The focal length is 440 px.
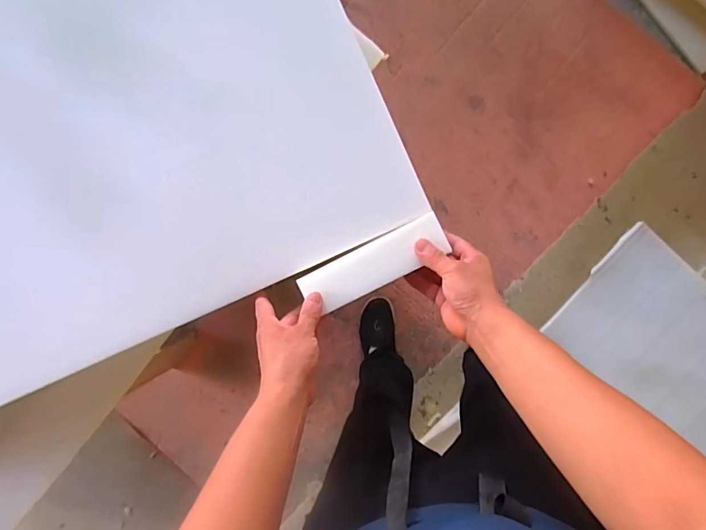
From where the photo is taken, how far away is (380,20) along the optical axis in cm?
119.5

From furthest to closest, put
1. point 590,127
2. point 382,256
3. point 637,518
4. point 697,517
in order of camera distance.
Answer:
point 590,127 → point 382,256 → point 637,518 → point 697,517

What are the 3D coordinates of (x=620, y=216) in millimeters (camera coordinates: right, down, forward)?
(764, -138, 1211)

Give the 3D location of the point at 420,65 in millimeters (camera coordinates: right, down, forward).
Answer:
(189, -552, 1206)

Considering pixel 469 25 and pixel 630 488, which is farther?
pixel 469 25

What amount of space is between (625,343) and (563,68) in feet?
2.574

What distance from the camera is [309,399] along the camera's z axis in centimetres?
46.5

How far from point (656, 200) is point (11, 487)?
152.0 cm

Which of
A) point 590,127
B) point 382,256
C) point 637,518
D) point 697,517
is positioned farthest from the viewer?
point 590,127

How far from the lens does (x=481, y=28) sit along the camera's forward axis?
1.200 metres

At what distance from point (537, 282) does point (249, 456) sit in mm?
1051

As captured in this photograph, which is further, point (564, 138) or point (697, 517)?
point (564, 138)

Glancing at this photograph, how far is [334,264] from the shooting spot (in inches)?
20.93

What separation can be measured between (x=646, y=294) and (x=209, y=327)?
126.6 cm

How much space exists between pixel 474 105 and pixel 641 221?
0.575 meters

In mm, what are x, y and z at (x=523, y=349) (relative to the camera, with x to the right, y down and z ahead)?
(164, 81, 412)

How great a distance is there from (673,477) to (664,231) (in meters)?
1.158

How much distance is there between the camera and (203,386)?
136.7 centimetres

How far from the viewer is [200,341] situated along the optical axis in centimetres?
134.6

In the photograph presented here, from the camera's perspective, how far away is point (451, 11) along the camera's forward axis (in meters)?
1.196

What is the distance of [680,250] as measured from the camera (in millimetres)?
1214

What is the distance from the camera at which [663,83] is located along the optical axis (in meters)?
1.188

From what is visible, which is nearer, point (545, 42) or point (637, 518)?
point (637, 518)
